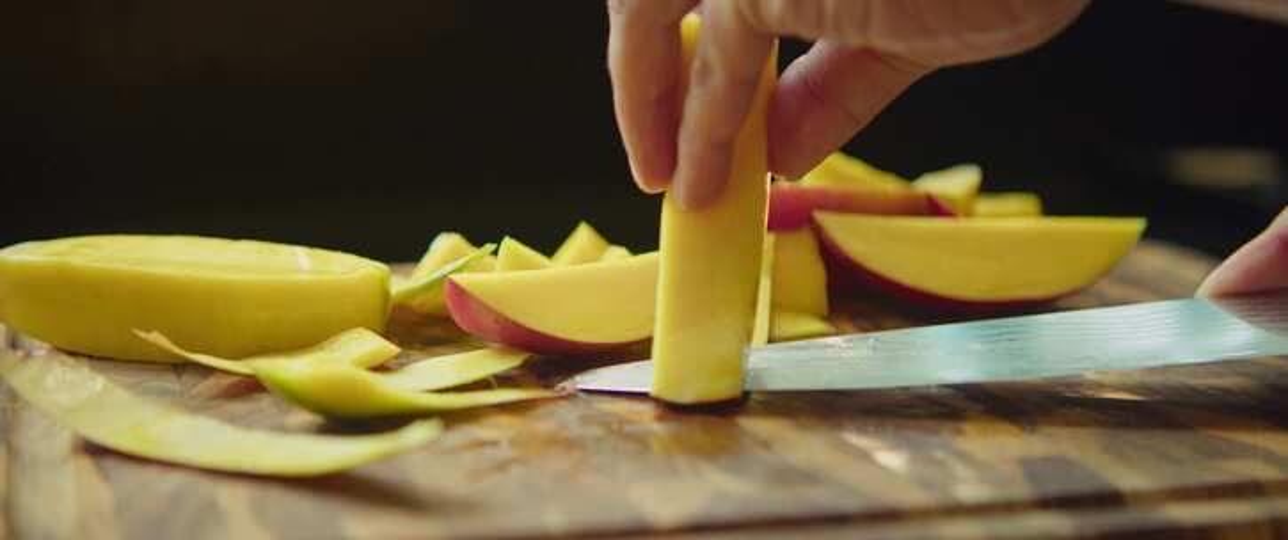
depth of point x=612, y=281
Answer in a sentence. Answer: The range from the camera to point x=612, y=281 is 638 millimetres.
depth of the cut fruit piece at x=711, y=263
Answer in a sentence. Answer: The range from the camera to the cut fruit piece at x=711, y=263 is 575 millimetres.
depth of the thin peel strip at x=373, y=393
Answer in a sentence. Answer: The range from the camera to the thin peel strip at x=373, y=393 is 546 millimetres.
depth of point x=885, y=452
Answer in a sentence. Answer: The range from the camera to point x=885, y=452 is 546 millimetres.
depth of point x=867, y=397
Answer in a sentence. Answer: The range from the camera to point x=867, y=397 is 592 millimetres.
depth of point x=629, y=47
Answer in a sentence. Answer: The range from the camera to point x=629, y=47 is 553 millimetres.
